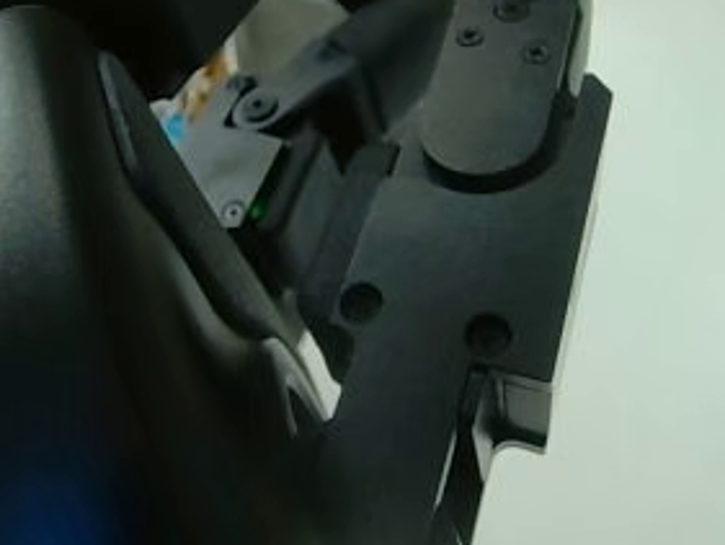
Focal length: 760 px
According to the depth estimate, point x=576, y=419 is 33.8 centimeters from the camera.
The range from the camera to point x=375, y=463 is 7.1 centimeters.
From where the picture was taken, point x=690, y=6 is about 33.6 centimeters away.
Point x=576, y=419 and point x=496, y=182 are 27.5 centimeters apart.
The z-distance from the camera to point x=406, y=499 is 6.9 centimeters.
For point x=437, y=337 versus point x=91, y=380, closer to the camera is point x=91, y=380.
